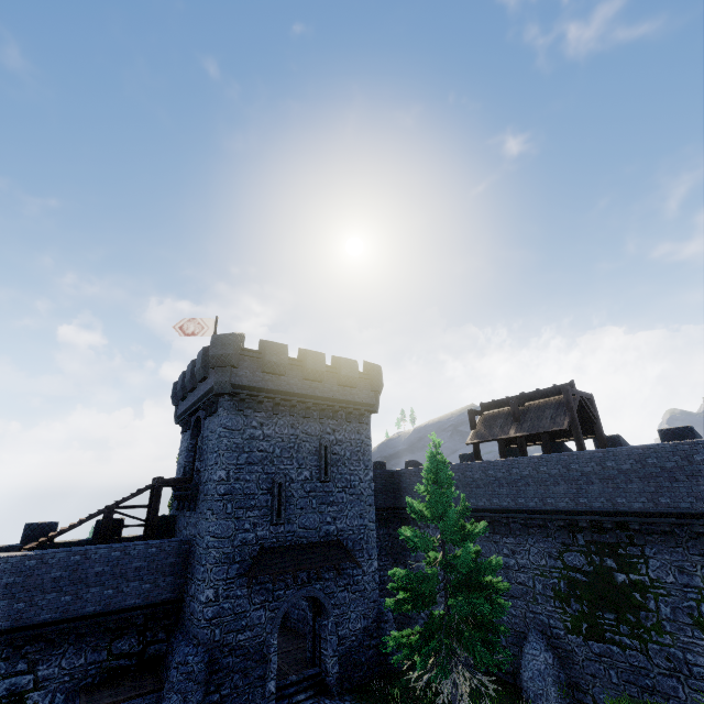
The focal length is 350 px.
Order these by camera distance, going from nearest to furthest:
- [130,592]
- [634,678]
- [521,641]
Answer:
[634,678]
[130,592]
[521,641]

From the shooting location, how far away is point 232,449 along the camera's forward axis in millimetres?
17891

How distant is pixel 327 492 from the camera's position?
2019cm

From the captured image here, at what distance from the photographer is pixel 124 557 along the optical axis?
16.5 metres

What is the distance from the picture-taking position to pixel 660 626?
44.8 feet

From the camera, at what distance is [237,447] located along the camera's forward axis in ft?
59.2

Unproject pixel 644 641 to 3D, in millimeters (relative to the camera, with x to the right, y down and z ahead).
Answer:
(11557, 11470, 13930)

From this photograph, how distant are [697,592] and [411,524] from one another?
14.8 metres

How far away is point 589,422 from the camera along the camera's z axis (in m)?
19.8

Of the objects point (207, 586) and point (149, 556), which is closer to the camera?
point (207, 586)

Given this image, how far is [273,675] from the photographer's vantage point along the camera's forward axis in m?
15.6

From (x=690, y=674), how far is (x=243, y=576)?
58.1ft

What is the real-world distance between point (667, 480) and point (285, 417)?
17.5 meters

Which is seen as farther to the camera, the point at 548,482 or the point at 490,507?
the point at 490,507

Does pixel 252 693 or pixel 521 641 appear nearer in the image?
pixel 252 693

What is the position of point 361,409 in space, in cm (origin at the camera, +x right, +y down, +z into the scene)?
(61, 379, 2308)

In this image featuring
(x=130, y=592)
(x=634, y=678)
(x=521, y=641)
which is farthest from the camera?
(x=521, y=641)

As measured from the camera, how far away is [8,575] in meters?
14.2

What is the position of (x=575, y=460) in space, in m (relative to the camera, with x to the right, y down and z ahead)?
(10.60, 5.13, 16.67)

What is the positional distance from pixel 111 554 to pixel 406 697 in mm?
14543

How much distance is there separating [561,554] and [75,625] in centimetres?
2190

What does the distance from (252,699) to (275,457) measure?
988cm

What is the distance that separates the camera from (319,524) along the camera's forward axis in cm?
1931
